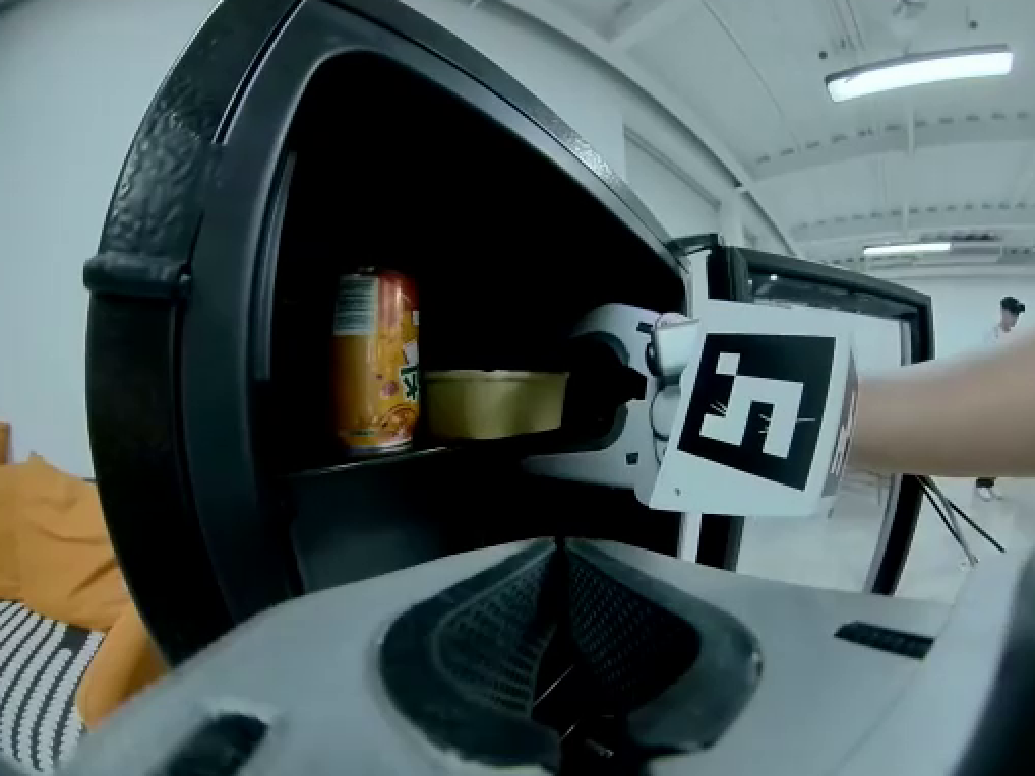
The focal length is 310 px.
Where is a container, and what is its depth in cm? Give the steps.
Location: (491, 403)
Edge pixels: (496, 370), (496, 439)
Size in pixels = 439 - 370 = 69 px
Physical size ≈ 4.6 cm
Depth = focal length × physical size / size in pixels = 310 × 4.6 / 69 = 20.7 cm
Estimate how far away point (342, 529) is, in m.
0.30
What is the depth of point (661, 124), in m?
1.64
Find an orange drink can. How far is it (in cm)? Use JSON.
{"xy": [377, 358], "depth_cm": 16.2}
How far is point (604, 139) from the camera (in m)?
1.32
